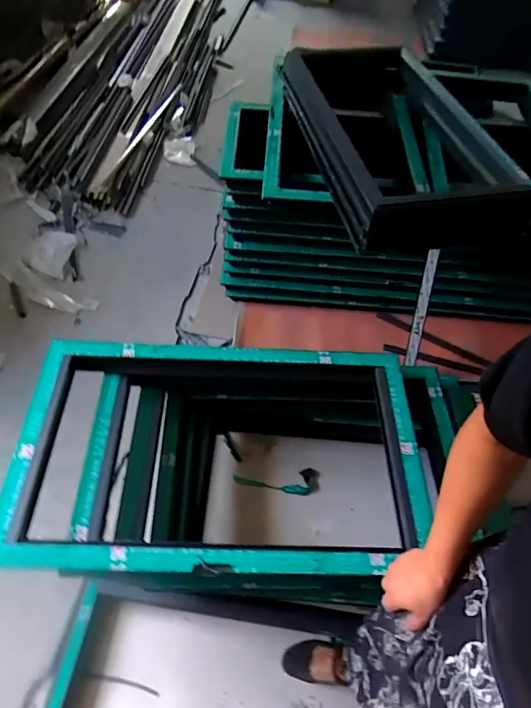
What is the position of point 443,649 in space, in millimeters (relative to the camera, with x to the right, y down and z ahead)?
(209, 347, 513)

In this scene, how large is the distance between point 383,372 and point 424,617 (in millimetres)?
728

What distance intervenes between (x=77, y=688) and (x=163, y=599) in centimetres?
30.2

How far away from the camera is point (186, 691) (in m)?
1.16

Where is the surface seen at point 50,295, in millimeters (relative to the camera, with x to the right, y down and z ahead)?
(-1009, -275, 2006)

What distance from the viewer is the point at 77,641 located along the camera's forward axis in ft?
3.82

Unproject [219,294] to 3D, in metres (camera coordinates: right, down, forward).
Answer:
(-0.215, -0.279, 2.014)

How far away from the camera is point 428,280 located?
1.53m

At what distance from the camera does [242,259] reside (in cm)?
176.3

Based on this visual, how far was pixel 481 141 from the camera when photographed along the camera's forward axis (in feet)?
3.36

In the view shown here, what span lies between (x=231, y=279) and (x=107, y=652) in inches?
53.78

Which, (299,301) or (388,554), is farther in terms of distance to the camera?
(299,301)

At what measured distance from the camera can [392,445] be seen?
110.2 cm

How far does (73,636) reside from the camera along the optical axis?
3.823 ft

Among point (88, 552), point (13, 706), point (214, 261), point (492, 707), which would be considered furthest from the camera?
point (214, 261)

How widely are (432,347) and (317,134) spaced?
3.082ft

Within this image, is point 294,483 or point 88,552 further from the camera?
point 294,483

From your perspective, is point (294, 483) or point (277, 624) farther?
point (294, 483)

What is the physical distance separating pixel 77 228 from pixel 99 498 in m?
1.52

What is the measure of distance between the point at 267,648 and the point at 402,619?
0.75 meters

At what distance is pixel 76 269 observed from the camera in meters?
2.08

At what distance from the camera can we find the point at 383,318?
6.377 feet

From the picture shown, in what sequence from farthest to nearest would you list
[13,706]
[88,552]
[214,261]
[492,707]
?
[214,261], [13,706], [88,552], [492,707]
